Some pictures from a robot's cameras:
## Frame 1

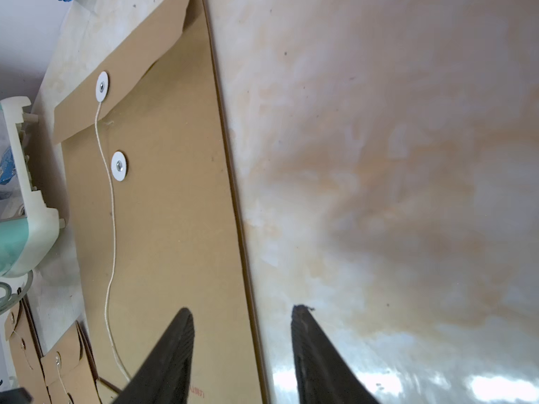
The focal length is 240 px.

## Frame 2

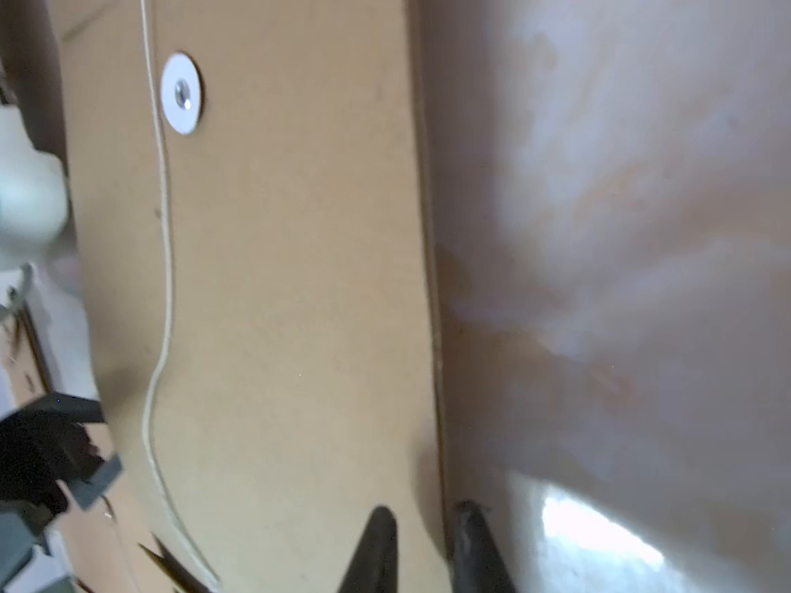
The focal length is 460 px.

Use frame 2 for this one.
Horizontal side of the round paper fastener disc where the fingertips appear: right
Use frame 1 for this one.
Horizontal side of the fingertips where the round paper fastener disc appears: left
